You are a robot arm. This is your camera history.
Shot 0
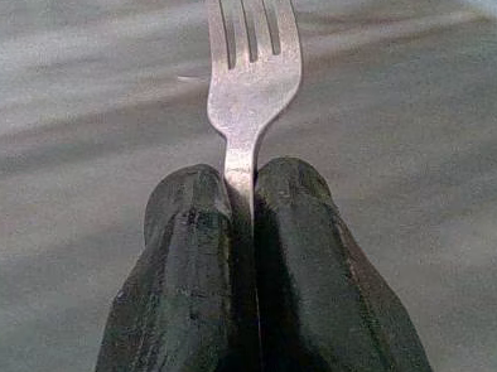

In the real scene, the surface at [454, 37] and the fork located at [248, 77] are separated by 26.2 cm, point to point.
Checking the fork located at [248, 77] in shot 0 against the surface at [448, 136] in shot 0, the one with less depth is the fork located at [248, 77] in shot 0.
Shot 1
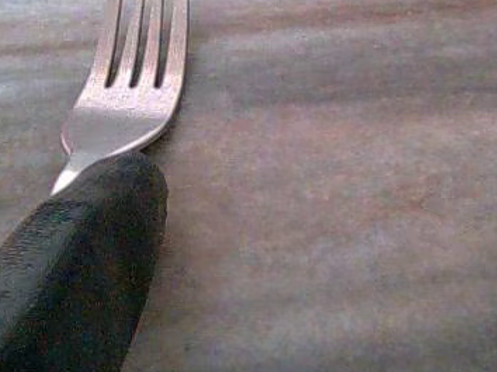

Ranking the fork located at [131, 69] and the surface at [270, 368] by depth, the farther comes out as the fork located at [131, 69].
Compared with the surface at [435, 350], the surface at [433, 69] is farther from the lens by 3.1 cm.
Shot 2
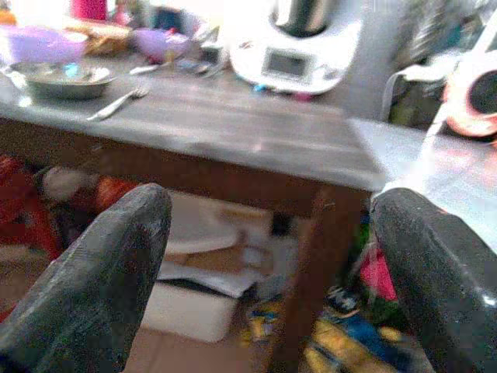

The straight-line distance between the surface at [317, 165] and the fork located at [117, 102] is 30.1 cm.
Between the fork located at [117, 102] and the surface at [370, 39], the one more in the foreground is the fork located at [117, 102].
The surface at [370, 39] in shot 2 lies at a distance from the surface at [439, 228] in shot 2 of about 95.9 cm.
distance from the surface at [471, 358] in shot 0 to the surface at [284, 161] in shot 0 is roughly 10.0 cm
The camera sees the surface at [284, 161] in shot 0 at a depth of 9.5 cm.
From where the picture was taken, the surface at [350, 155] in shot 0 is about 23.2 cm away.
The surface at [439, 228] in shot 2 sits 7.2 cm from the camera.
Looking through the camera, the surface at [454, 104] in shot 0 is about 26.7 cm away.
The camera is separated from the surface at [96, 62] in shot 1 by 12.6 cm.
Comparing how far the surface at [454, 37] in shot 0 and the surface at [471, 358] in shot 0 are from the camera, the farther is the surface at [454, 37] in shot 0.
